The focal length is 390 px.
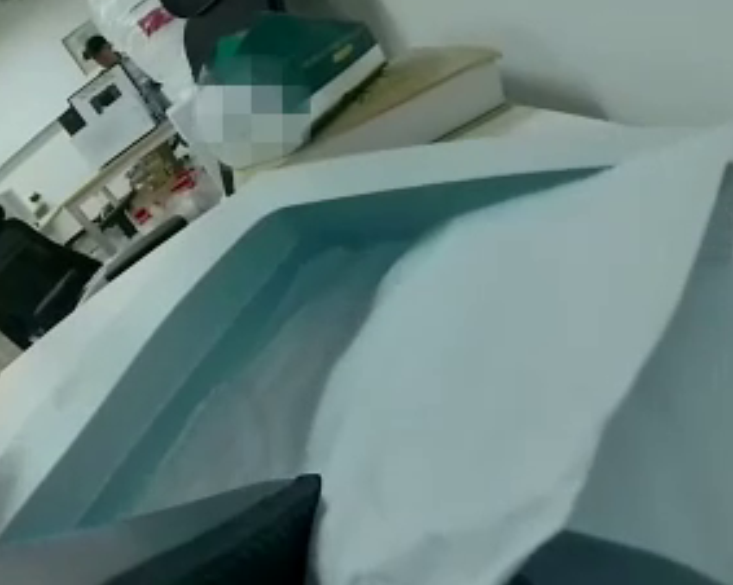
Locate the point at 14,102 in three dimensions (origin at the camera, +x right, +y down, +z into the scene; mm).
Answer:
(-4728, -2654, 3815)

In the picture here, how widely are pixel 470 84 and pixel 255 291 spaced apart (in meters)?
0.230

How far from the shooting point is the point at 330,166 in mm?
193

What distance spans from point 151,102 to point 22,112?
3.855 metres

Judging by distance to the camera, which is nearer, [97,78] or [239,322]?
[239,322]

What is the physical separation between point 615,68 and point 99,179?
247.9 centimetres

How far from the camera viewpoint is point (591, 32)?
23.4cm

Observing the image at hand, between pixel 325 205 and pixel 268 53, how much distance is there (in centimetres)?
15.9

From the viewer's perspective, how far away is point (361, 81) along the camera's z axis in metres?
0.316

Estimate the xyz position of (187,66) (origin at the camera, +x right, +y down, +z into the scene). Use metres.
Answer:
(-0.554, -0.728, 1.069)

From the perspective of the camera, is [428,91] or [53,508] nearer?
[53,508]

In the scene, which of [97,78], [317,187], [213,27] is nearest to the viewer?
[317,187]

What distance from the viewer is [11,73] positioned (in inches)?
142.43

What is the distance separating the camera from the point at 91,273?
1442mm

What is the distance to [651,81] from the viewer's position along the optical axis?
0.721ft

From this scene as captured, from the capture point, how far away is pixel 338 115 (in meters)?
0.293

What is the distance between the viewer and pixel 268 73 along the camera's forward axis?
0.242m

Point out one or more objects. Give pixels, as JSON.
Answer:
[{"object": "sheet", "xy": [527, 340]}]
